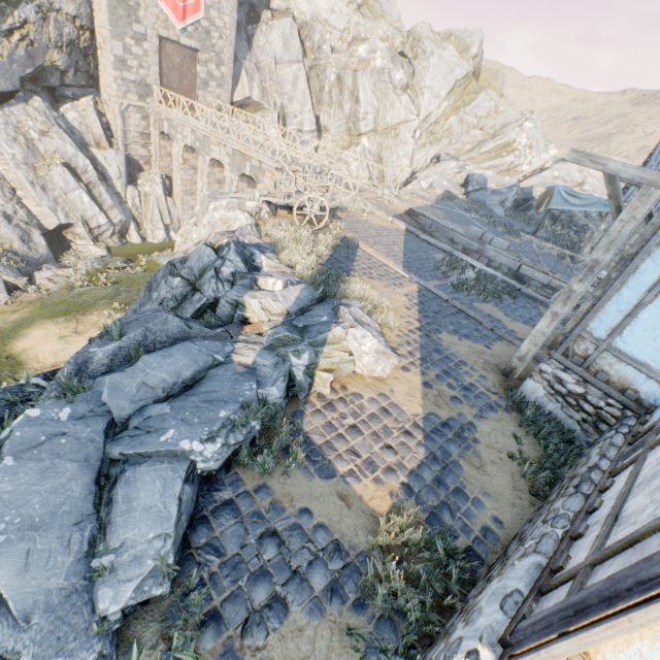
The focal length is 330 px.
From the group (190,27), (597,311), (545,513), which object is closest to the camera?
(545,513)

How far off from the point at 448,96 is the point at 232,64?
2006 cm

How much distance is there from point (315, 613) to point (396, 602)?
2.58 ft

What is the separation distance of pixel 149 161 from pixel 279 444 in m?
28.8

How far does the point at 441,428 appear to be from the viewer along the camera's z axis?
5.33m

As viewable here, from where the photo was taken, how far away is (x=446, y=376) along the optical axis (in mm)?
6492

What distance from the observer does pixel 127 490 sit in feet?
10.5

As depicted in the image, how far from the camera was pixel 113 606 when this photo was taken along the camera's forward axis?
258cm

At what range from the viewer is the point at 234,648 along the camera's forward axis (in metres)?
2.70

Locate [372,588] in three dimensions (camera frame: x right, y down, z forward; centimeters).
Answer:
(42, 253, 323)

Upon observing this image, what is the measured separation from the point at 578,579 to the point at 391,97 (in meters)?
37.5

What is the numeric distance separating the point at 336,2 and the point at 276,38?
6.58 meters

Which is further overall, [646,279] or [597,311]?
[597,311]

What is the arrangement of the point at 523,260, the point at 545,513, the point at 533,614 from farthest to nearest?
1. the point at 523,260
2. the point at 545,513
3. the point at 533,614

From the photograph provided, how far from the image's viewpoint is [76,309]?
15609 millimetres

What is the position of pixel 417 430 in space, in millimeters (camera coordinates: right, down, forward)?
(1361, 1570, 5152)

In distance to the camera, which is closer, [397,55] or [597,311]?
[597,311]

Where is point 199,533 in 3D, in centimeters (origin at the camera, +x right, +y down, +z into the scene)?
(-130, 203, 328)

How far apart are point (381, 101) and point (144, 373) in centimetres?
3561

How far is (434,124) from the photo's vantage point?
3206cm

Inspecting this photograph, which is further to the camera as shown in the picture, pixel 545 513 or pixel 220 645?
pixel 545 513

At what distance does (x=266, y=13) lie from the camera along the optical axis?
28031 mm

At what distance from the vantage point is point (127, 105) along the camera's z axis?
22.4 metres
